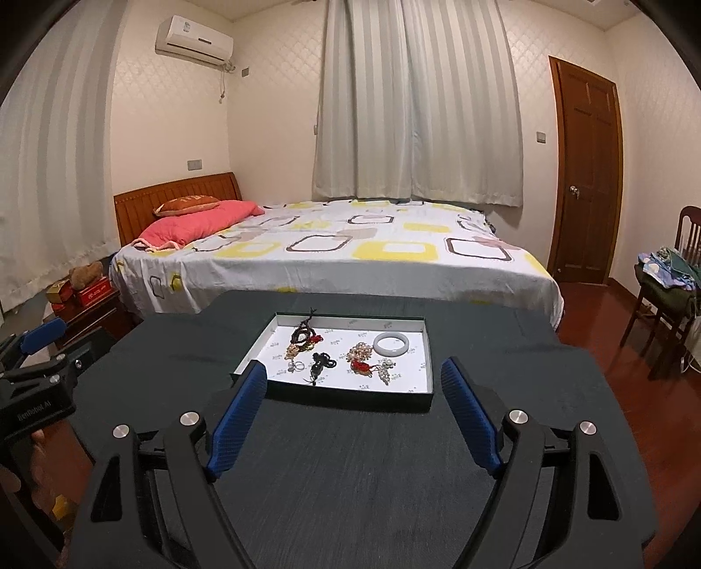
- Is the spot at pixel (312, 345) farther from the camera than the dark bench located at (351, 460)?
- Yes
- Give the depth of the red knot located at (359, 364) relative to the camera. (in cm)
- Approx. 44.8 cm
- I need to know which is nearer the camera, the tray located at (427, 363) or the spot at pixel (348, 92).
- The tray located at (427, 363)
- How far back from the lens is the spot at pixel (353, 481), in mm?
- Approx. 265 mm
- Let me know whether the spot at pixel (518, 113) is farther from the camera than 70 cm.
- Yes
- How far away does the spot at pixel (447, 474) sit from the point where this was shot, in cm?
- Approx. 26.0 cm
